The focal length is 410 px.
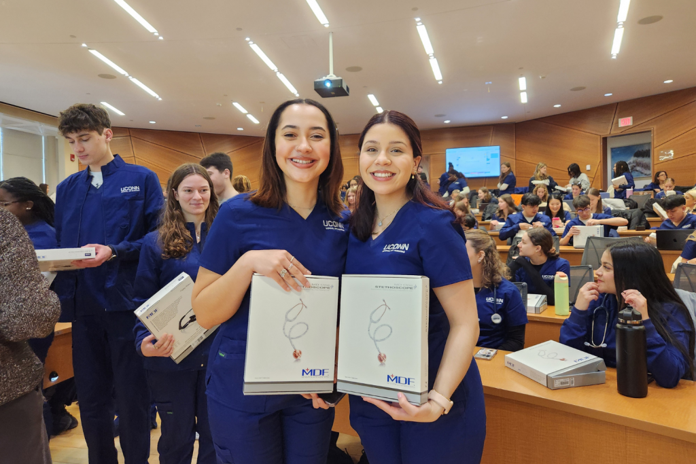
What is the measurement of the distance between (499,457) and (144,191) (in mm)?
1972

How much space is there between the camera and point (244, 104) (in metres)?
9.83

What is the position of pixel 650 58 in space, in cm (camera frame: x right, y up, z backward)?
(555, 318, -754)

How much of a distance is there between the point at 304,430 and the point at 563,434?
0.97m

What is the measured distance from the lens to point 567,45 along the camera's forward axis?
22.2 ft

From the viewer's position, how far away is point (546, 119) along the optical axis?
39.7ft

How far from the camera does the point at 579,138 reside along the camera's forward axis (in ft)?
37.8

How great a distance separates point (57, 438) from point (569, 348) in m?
3.14

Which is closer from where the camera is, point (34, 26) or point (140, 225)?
point (140, 225)

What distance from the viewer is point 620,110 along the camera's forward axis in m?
10.7

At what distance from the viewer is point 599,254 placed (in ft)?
11.5

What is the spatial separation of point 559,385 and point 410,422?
77cm

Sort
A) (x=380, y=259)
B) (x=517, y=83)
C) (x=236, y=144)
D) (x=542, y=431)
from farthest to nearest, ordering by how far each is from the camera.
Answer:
(x=236, y=144), (x=517, y=83), (x=542, y=431), (x=380, y=259)

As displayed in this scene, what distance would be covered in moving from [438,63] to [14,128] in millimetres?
9920

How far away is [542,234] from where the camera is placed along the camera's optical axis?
3.25 m

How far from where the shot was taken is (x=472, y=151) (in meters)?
13.2

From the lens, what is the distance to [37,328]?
1106 millimetres

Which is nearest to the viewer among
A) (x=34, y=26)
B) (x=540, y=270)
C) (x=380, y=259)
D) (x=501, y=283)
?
(x=380, y=259)

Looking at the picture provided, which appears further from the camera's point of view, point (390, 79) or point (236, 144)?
point (236, 144)

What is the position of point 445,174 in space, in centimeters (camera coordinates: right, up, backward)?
(254, 151, -1070)

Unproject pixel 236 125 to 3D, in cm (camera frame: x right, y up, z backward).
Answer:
(-330, 315, -1209)

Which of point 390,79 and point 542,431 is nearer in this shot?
point 542,431

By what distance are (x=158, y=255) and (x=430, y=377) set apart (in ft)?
4.23
